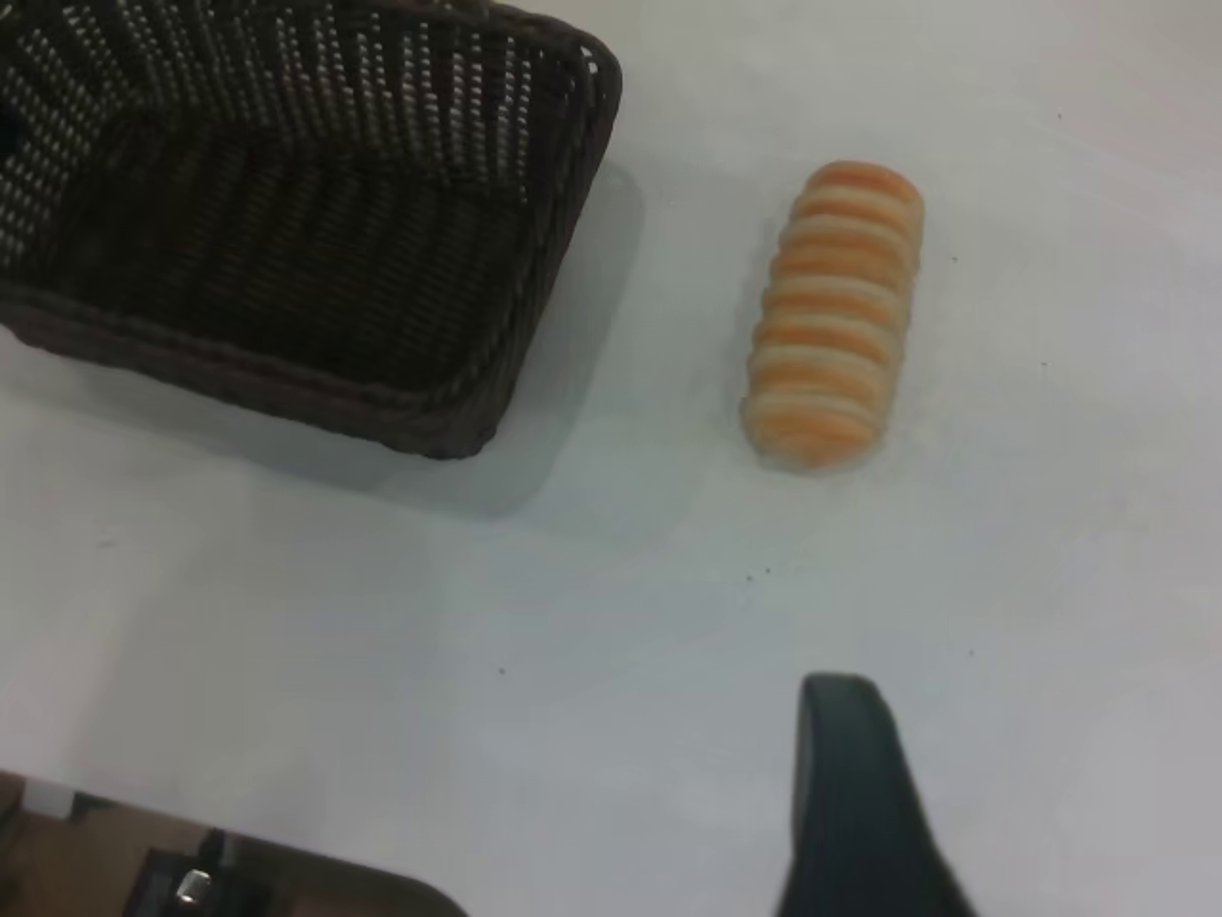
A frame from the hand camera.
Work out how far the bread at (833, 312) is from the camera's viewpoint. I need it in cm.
Around 49.1 cm.

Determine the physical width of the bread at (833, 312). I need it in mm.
Around 64 mm.

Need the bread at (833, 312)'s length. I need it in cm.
Around 14.1 cm.

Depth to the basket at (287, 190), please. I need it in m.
Around 0.576 m.

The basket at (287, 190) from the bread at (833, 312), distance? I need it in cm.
Around 27.6 cm.

